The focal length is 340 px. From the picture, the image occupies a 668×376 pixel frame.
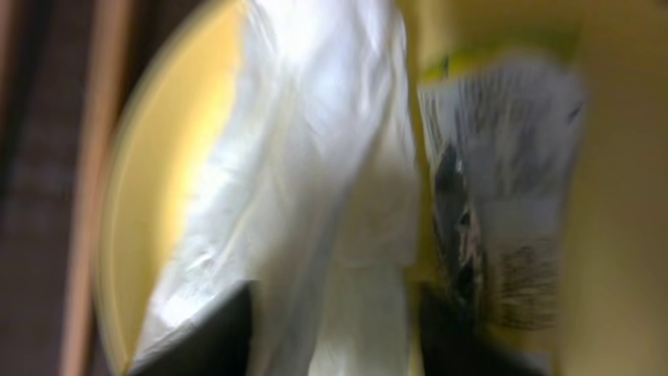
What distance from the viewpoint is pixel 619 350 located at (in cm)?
9.2

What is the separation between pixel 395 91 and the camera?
100 millimetres

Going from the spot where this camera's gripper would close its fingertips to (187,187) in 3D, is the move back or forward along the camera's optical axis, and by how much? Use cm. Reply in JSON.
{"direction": "forward", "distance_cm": 2.8}

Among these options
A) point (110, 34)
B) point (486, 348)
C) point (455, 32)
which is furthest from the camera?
point (110, 34)

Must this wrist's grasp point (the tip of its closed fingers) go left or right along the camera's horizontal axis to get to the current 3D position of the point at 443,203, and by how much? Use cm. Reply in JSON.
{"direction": "right", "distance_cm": 3.3}

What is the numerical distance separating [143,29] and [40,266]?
10.4cm

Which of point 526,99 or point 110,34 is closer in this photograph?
point 526,99

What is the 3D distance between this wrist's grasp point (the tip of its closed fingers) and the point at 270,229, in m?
0.029

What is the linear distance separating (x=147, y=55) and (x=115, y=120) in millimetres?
30

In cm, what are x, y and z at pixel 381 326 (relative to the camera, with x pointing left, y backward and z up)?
(-1.4, -9.3, -3.9)

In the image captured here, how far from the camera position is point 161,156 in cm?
11.8

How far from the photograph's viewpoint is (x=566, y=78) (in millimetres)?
97

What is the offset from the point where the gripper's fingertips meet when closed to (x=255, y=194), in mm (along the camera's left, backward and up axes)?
(23, -8, 32)

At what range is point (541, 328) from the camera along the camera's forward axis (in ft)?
0.275

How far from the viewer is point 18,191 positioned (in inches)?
5.51

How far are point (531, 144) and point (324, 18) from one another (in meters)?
0.076

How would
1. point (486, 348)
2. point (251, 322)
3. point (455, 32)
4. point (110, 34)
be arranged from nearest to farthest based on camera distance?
point (486, 348) → point (251, 322) → point (455, 32) → point (110, 34)

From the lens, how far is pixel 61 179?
0.137m

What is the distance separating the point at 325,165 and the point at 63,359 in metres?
0.130

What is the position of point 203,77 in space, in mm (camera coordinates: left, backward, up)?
(44, -117, 38)

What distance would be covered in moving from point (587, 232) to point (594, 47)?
0.054 metres

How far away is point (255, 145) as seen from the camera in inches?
4.16

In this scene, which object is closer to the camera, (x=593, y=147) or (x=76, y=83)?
(x=593, y=147)

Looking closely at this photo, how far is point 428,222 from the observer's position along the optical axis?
0.099m

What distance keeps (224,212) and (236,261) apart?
0.62 inches

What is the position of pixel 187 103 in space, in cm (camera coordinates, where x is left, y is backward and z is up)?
(5.0, -11.8, 2.9)

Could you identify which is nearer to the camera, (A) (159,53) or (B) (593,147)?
(B) (593,147)
